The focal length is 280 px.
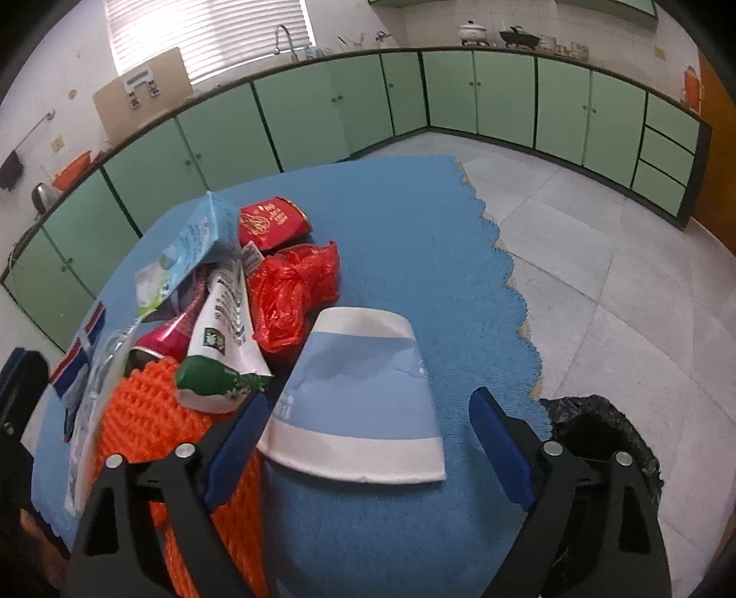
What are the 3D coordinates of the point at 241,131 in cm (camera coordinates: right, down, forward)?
(-66.1, -94.2, 114.2)

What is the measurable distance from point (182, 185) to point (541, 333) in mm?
1634

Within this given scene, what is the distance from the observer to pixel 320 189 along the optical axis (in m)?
0.31

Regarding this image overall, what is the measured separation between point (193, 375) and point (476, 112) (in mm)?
2227

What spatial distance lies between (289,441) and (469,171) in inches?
63.85

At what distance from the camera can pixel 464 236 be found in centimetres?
20.0

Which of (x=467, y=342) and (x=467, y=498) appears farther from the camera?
(x=467, y=342)

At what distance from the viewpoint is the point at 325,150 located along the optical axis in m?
1.52

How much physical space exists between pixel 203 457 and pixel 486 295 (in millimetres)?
164

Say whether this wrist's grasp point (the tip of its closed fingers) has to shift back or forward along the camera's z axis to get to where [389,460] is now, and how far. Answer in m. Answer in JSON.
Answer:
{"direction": "back", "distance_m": 0.026}

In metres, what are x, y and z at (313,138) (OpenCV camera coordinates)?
(-0.328, -1.037, 1.430)

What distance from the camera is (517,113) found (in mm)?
1324

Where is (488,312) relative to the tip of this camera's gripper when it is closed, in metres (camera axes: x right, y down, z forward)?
(0.068, -0.037, 0.025)

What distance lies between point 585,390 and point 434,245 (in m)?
0.67

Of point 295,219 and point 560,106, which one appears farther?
point 560,106

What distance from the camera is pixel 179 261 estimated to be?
0.564 ft

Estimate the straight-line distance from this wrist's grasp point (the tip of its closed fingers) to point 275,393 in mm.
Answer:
59

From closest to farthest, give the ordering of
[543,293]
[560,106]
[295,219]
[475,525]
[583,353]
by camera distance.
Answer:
[475,525] < [295,219] < [583,353] < [543,293] < [560,106]

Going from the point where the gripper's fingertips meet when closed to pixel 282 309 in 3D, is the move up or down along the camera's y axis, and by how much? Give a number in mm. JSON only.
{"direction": "up", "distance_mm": 38}

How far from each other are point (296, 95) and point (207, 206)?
1560 mm

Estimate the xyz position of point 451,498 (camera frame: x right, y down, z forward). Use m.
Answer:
(0.036, 0.082, 0.101)

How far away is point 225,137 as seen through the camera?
43.41 inches

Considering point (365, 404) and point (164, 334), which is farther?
point (164, 334)

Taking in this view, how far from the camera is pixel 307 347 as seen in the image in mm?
125

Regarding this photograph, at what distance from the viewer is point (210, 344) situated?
0.13 meters

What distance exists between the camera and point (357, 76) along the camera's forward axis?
1.32m

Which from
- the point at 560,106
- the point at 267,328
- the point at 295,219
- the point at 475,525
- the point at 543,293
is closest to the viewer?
the point at 475,525
